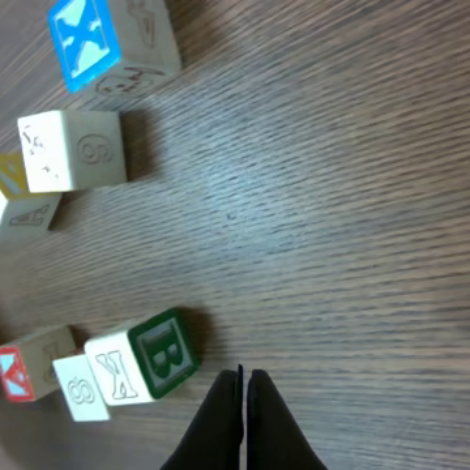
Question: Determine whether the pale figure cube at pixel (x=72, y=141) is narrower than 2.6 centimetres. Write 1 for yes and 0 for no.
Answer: 0

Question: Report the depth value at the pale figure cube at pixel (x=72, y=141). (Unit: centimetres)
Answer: 15.9 centimetres

